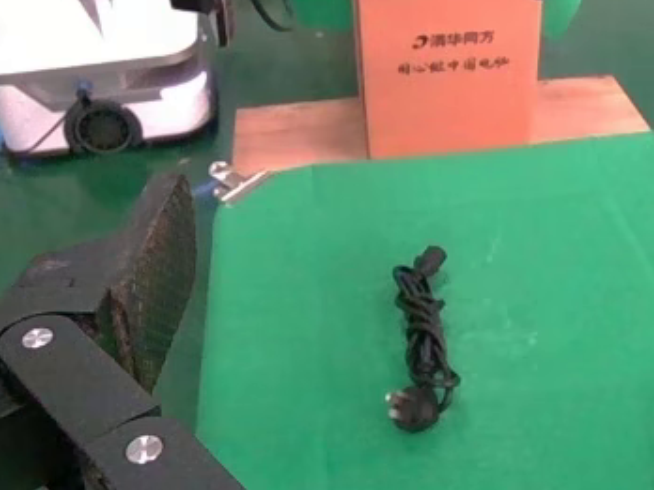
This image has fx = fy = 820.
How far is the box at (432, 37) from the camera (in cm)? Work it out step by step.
True size ≈ 40.0 cm
Opposite edges: (356, 40), (538, 33)
Size in the image = √((538 − 356)² + (40 − 33)²) = 182 px
Depth = focal length × true size ÷ size in the image = 820 × 40.0 ÷ 182 = 180.2 cm
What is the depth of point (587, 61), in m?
2.357
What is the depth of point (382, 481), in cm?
64.4
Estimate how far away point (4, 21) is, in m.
2.057
